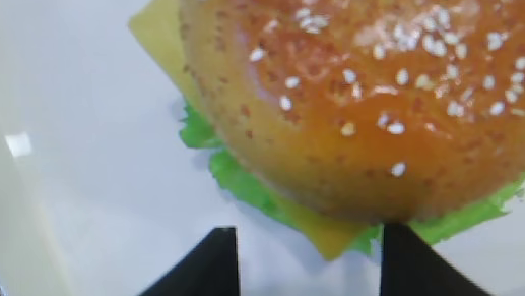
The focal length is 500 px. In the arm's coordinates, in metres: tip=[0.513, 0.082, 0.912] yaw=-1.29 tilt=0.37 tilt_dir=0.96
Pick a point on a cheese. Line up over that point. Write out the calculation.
Cheese: at (328, 234)
Where the gripper would land: (326, 251)
Offset right in the picture ≈ 0.000 m
Offset up in the picture ≈ 0.005 m
Picture right, in the arm's axes = (cos(yaw), sin(yaw)) = (cos(-1.29), sin(-1.29)) = (0.277, -0.961)
Picture up, in the arm's axes = (-sin(yaw), cos(yaw)) = (0.961, 0.277)
Move = offset right × picture right + offset up × picture up = 0.000 × (0.277, -0.961) + 0.005 × (0.961, 0.277) = (0.005, 0.001) m
Target = tip + move = (0.513, 0.082) + (0.005, 0.001) = (0.518, 0.083) m
Distance to move = √(0.005² + 0.001²) = 0.005 m
Lined up to begin with (within 0.02 m)? 0.005 < 0.02, so yes
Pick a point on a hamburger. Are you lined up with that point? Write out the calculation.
Hamburger: at (398, 77)
Where the gripper would land: (326, 251)
Offset right in the picture ≈ 0.023 m
Offset up in the picture ≈ 0.046 m
Picture right, in the arm's axes = (cos(yaw), sin(yaw)) = (cos(-1.29), sin(-1.29)) = (0.277, -0.961)
Picture up, in the arm's axes = (-sin(yaw), cos(yaw)) = (0.961, 0.277)
Move = offset right × picture right + offset up × picture up = 0.023 × (0.277, -0.961) + 0.046 × (0.961, 0.277) = (0.051, -0.009) m
Target = tip + move = (0.513, 0.082) + (0.051, -0.009) = (0.564, 0.073) m
Distance to move = √(0.051² + (-0.009)²) = 0.052 m
Lined up (within 0.02 m)? 0.052 ≥ 0.02, so no
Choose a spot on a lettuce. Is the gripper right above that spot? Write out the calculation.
Lettuce: at (235, 180)
Where the gripper would land: (326, 251)
Offset right in the picture ≈ -0.031 m
Offset up in the picture ≈ 0.018 m
Picture right, in the arm's axes = (cos(yaw), sin(yaw)) = (cos(-1.29), sin(-1.29)) = (0.277, -0.961)
Picture up, in the arm's axes = (-sin(yaw), cos(yaw)) = (0.961, 0.277)
Move = offset right × picture right + offset up × picture up = -0.031 × (0.277, -0.961) + 0.018 × (0.961, 0.277) = (0.009, 0.035) m
Target = tip + move = (0.513, 0.082) + (0.009, 0.035) = (0.522, 0.117) m
Distance to move = √(0.009² + 0.035²) = 0.036 m
Lined up (within 0.02 m)? 0.036 ≥ 0.02, so no
